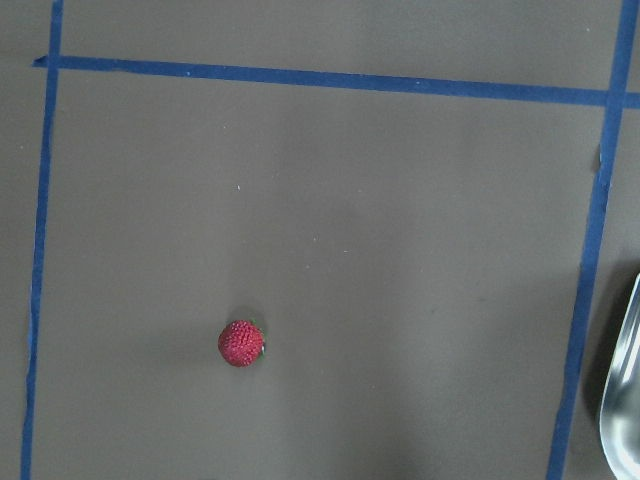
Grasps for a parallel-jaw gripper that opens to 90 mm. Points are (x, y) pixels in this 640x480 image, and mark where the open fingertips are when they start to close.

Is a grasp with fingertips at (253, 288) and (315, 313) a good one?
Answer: No

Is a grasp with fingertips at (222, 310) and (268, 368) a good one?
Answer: Yes

